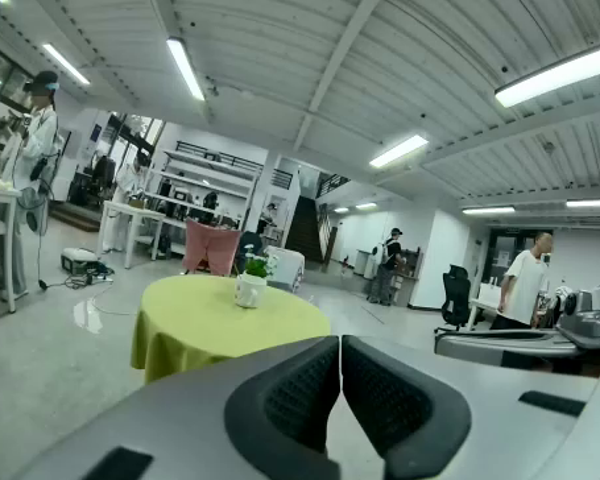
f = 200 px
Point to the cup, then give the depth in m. x=249, y=292, 0.65 metres
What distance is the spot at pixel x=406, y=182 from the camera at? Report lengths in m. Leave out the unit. 4.48
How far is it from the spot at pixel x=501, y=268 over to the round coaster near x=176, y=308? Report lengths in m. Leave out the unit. not in this picture
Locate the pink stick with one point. not visible
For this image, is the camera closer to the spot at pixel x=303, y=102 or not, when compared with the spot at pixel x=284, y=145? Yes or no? yes
